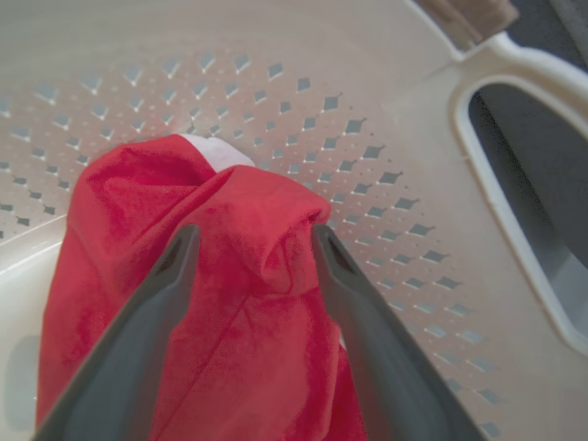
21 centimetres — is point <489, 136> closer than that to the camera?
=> no
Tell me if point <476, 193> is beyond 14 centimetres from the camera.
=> no
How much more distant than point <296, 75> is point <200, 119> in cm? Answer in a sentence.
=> The camera's distance to point <200, 119> is greater than its distance to point <296, 75> by 2.8 centimetres.
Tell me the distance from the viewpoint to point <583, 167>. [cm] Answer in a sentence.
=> From where the picture was taken, point <583, 167> is about 22.8 centimetres away.
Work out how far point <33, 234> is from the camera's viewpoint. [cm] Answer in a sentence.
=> Point <33, 234> appears at a camera distance of 14.3 centimetres.
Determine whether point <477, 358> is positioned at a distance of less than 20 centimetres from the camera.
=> yes
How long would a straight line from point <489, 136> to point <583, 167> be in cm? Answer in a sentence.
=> Point <583, 167> lies at a distance from point <489, 136> of about 7.6 centimetres.
